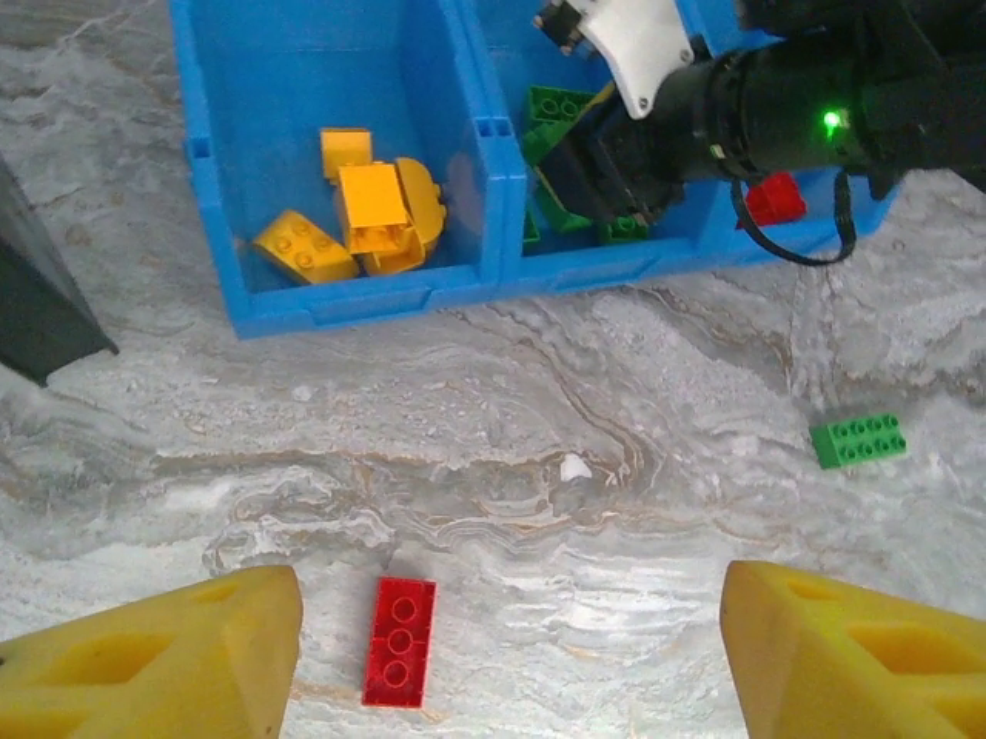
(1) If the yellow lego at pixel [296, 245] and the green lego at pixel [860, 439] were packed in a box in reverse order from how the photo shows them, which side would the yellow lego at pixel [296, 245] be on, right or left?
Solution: right
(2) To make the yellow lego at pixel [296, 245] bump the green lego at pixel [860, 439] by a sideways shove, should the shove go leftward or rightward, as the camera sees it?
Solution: rightward
